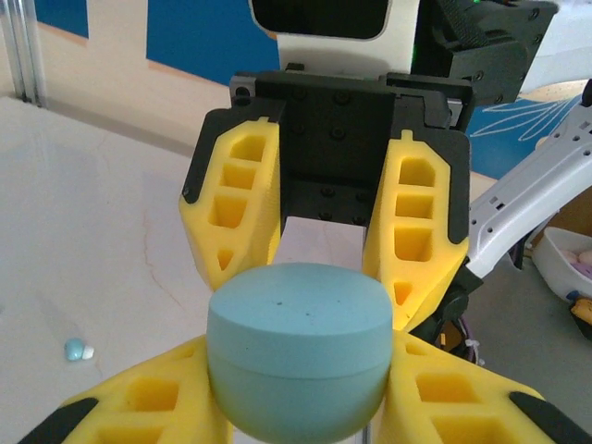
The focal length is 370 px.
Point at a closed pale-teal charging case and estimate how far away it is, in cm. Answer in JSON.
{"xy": [296, 361], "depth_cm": 6.1}
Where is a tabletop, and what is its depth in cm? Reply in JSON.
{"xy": [92, 231], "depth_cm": 47.6}
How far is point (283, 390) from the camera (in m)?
0.062
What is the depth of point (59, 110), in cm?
74.0
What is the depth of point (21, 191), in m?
0.497
